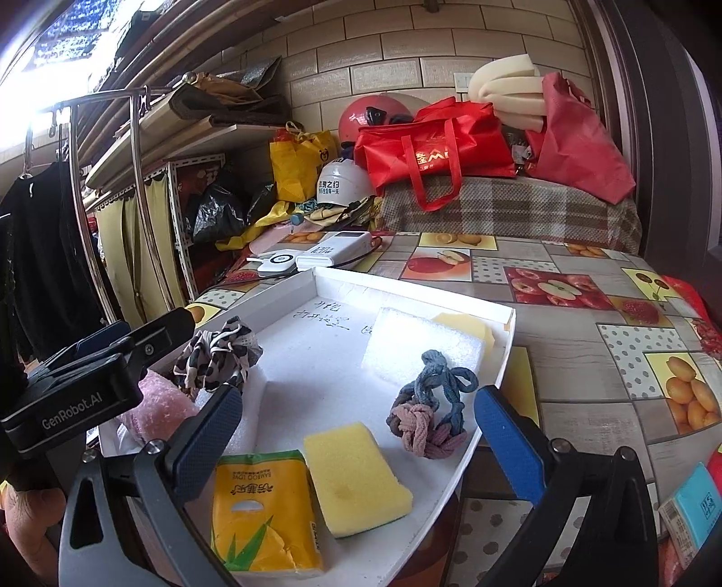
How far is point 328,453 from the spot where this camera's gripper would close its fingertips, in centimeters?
4.6

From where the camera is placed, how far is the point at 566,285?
1.073ft

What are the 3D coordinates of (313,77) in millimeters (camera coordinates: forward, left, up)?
(849, 181, 939)

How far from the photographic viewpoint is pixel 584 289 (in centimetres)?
31.1

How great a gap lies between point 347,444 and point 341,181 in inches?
31.81

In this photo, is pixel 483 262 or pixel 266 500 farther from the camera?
pixel 483 262

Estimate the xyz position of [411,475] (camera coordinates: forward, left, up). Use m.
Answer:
(0.142, -0.032, -0.102)

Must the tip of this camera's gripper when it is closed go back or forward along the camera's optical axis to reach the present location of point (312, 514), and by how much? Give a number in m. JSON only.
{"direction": "back", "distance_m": 0.021}

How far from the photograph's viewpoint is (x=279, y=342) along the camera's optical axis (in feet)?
0.923

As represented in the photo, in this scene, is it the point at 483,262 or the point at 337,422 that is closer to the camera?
the point at 337,422

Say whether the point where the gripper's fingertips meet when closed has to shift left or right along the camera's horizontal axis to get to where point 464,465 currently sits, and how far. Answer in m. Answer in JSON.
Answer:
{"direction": "right", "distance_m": 0.049}

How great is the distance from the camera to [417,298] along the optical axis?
0.272m

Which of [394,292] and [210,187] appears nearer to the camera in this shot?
[394,292]

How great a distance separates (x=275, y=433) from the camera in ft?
0.586

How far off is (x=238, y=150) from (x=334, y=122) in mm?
445

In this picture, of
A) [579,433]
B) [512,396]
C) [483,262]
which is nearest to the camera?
[579,433]

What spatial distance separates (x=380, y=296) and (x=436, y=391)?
0.477 ft

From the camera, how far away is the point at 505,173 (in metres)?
0.577

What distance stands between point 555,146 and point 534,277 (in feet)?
1.330

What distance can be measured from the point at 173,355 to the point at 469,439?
26.0 cm

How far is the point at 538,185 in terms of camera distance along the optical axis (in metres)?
0.526

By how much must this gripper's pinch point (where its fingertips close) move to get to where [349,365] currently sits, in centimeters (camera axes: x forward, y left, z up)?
(11.0, 0.8, -1.6)

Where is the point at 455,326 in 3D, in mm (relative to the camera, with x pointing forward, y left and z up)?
(240, -88, -18)

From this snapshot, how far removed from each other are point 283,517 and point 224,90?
1.061m

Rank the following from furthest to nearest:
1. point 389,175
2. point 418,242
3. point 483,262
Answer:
point 389,175, point 418,242, point 483,262

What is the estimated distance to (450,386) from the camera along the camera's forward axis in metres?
0.159

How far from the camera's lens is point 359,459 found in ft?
0.424
